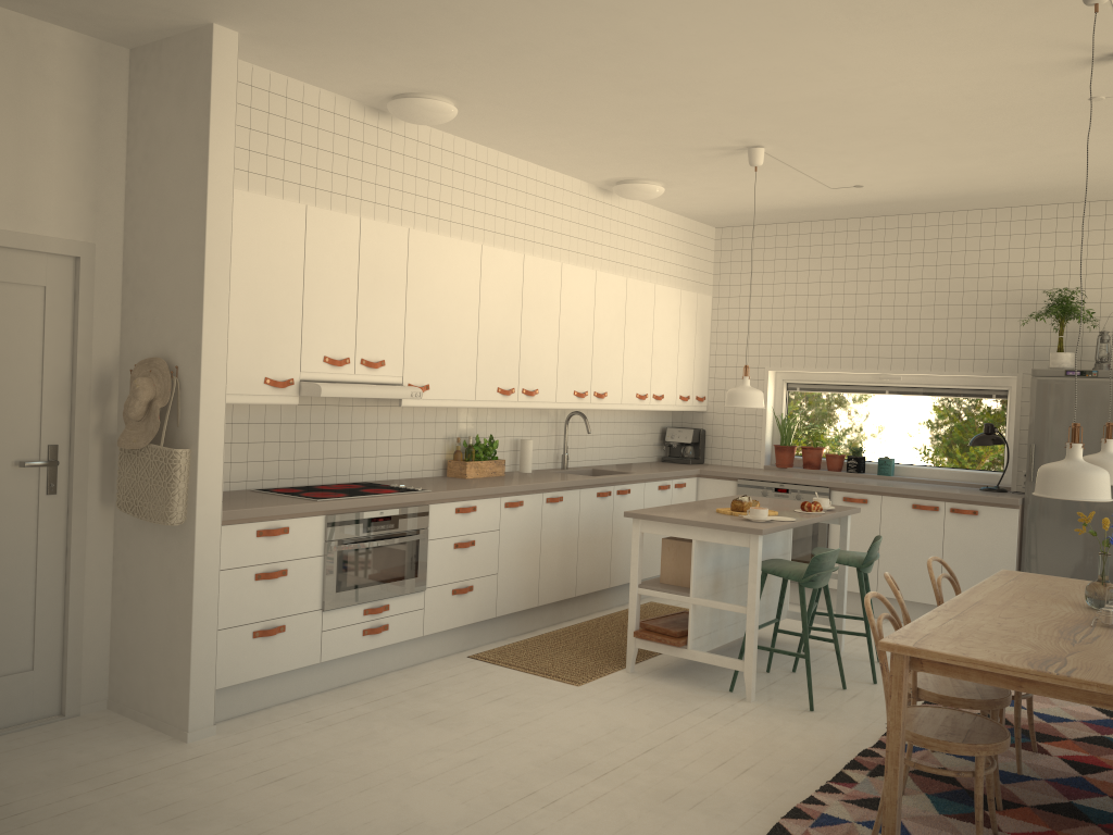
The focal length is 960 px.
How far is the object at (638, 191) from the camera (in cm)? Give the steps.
Opposite edges: (612, 186), (664, 192)
True size ≈ 34.7 cm
Size in pixels = √((664 - 612)² + (192 - 186)²) = 52 px
Distance from the camera = focal length · true size / size in pixels = 960 · 34.7 / 52 = 640.6 cm
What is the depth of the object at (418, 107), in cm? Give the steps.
Opposite edges: (386, 103), (457, 113)
True size ≈ 35.7 cm
Size in pixels = √((457 - 386)² + (113 - 103)²) = 72 px
Distance from the camera = focal length · true size / size in pixels = 960 · 35.7 / 72 = 476.0 cm
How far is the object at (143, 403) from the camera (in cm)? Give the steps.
Opposite edges: (158, 357), (136, 449)
True size ≈ 39.2 cm
Size in pixels = √((158 - 136)² + (449 - 357)²) = 95 px
Distance from the camera = focal length · true size / size in pixels = 960 · 39.2 / 95 = 396.1 cm
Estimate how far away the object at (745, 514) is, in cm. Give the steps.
Opposite edges: (716, 511), (778, 514)
True size ≈ 34.1 cm
Size in pixels = √((778 - 716)² + (514 - 511)²) = 62 px
Distance from the camera = focal length · true size / size in pixels = 960 · 34.1 / 62 = 528.0 cm
